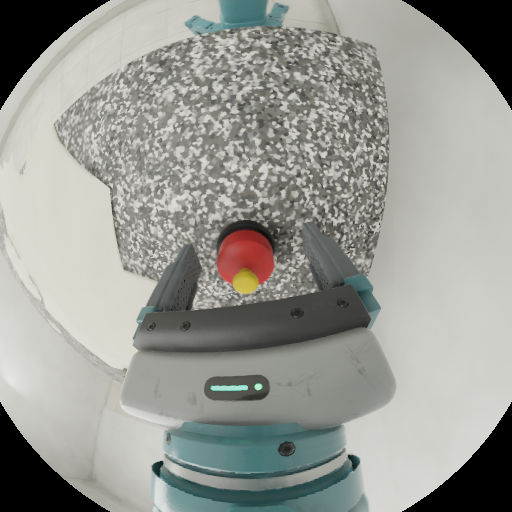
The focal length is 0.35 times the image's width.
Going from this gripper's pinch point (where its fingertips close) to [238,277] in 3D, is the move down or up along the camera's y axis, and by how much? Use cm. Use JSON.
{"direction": "down", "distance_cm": 2.6}

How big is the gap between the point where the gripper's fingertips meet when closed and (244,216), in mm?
43

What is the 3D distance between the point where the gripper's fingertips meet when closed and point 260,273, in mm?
31

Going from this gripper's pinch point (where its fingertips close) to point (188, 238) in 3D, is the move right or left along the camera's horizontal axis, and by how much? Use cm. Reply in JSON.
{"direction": "left", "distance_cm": 7.0}

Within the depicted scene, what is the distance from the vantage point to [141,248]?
7.66 inches

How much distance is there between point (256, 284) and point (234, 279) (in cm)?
1.9

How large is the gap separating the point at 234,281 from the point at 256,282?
18mm

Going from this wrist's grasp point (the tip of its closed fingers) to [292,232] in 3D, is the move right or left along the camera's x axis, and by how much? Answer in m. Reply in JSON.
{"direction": "right", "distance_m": 0.047}

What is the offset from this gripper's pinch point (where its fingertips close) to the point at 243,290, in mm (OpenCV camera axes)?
(-4, 38, -4)

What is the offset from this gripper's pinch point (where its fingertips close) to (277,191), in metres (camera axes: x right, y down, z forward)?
(0.028, -0.056, 0.014)

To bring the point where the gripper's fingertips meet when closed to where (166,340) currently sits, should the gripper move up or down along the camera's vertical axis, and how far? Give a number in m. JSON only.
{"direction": "down", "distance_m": 0.041}

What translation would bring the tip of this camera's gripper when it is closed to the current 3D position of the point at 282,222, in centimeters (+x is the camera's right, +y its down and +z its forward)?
(3.5, -2.8, 3.3)

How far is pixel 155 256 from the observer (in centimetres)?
20.2

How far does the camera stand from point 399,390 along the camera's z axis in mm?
436

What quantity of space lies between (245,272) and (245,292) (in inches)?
0.75

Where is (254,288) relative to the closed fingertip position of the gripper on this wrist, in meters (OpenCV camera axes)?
(0.005, 0.036, -0.004)

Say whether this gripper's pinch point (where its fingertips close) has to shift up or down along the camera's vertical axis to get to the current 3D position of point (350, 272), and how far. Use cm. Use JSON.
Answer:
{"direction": "down", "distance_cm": 1.7}

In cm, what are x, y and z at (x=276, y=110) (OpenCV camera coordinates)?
(1.9, -13.2, 12.3)

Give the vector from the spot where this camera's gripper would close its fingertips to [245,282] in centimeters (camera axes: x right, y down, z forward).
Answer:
(-0.2, 3.0, -0.9)

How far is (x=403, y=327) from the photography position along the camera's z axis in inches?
19.89
